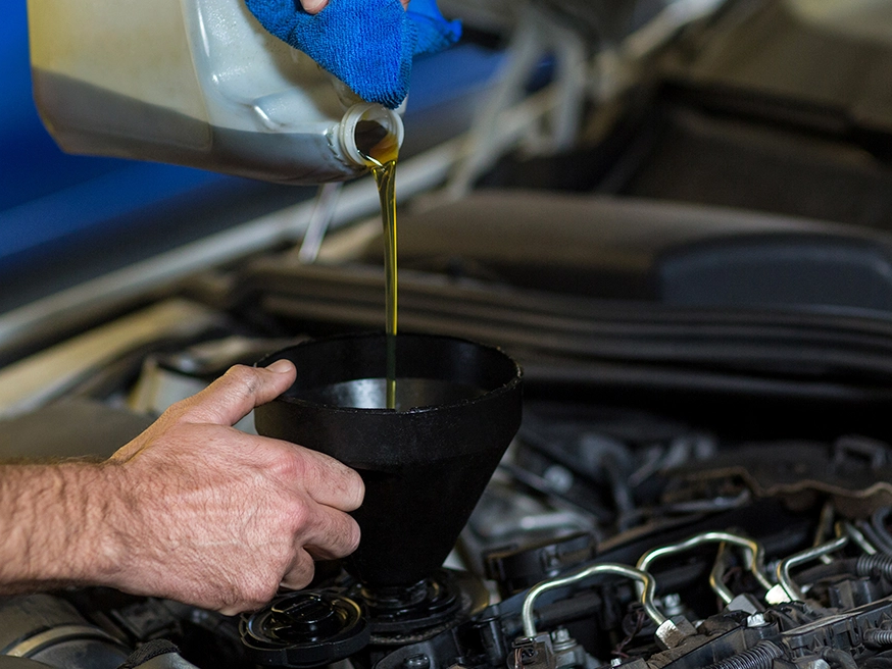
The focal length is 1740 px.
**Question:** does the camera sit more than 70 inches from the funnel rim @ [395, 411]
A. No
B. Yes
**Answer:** A

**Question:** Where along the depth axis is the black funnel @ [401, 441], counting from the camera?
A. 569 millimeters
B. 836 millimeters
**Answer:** B

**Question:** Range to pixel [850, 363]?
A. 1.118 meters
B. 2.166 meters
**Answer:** A

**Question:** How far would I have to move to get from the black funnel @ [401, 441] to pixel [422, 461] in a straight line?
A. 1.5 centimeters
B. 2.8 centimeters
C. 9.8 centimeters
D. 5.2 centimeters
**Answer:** A

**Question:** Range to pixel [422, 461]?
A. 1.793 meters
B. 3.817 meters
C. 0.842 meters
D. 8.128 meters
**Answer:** C

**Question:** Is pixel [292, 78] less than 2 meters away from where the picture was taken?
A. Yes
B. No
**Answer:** A

